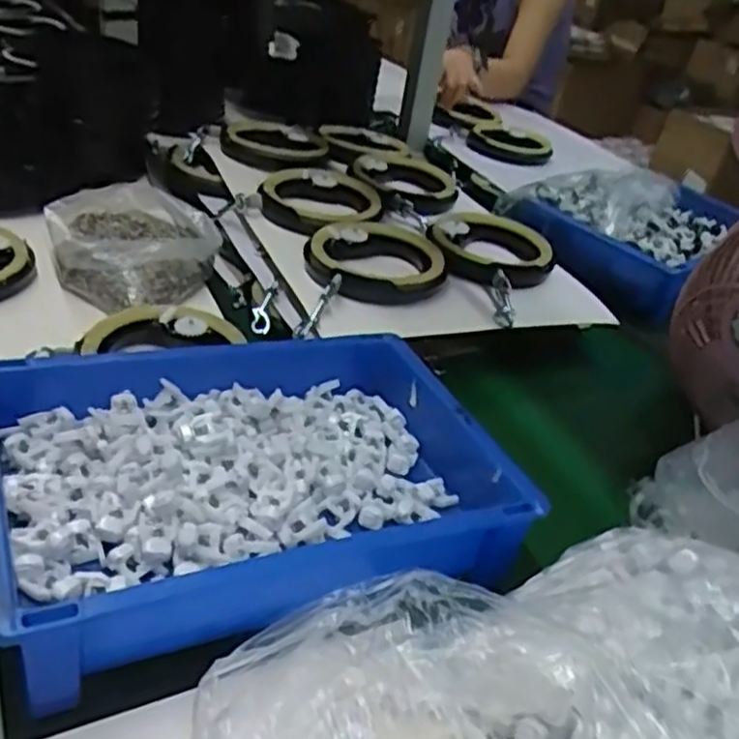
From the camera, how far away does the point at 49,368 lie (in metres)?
0.472

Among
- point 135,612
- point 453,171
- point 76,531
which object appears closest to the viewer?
point 135,612

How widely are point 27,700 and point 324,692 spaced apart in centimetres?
13.5

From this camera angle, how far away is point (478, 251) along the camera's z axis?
2.604 feet

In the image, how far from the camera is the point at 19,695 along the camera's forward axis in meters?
0.339

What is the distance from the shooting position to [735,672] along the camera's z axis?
1.167ft

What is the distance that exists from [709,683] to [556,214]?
616mm

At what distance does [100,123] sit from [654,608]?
0.716 metres

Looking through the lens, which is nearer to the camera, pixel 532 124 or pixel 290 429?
pixel 290 429

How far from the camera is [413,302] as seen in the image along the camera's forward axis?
67.6cm

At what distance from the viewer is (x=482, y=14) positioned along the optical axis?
59.01 inches

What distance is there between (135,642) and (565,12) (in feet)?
4.742

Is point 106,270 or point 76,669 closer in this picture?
point 76,669

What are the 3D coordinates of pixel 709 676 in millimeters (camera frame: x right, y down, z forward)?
(160, 144, 356)

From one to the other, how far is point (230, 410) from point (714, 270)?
0.372 meters

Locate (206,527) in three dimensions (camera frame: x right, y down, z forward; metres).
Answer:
(-0.092, 0.089, 0.426)

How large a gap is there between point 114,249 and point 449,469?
0.346m

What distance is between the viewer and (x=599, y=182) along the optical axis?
946 millimetres

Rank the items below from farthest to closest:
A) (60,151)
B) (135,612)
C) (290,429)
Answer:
(60,151) → (290,429) → (135,612)

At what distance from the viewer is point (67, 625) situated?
12.94 inches

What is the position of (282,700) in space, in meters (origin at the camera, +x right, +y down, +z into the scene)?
(-0.042, 0.160, 0.365)

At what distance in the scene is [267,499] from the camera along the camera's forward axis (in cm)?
45.6
